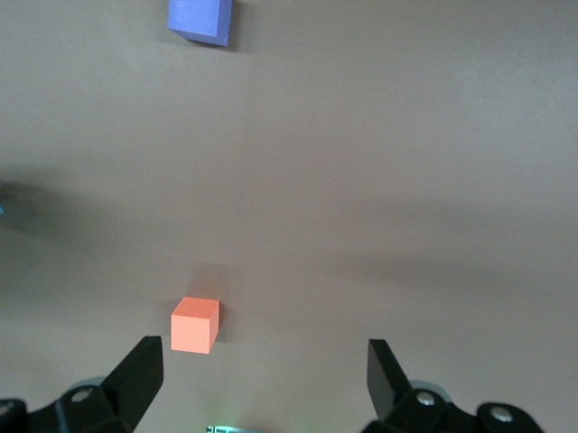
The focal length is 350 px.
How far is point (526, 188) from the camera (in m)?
0.511
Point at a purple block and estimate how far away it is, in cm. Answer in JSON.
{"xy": [199, 17], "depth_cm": 41.1}
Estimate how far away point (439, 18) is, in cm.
45.3
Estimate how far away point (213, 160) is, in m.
0.517
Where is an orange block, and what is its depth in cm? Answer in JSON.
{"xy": [195, 326], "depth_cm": 53.3}
